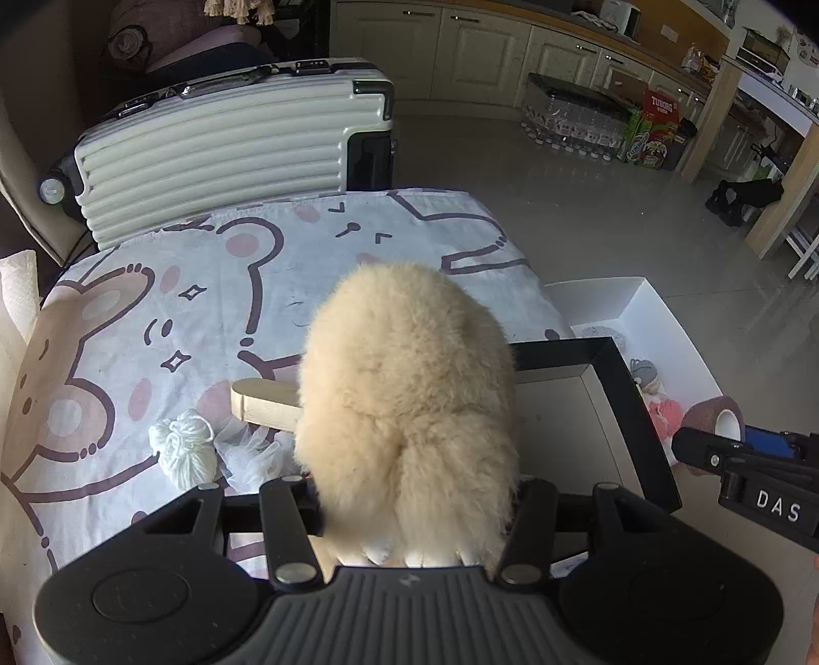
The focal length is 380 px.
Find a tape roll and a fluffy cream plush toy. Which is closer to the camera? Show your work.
Tape roll: at (717, 416), depth ≈ 15.0 cm
Fluffy cream plush toy: at (405, 439), depth ≈ 9.8 cm
Compare the depths: 9.8 < 15.0
Closer to the camera: fluffy cream plush toy
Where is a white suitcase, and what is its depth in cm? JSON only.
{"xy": [285, 130], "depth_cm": 41.3}
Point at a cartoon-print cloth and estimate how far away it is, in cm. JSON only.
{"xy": [146, 333], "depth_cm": 36.4}
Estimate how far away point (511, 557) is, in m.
0.065
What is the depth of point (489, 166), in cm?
99.3
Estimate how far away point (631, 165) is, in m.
1.231
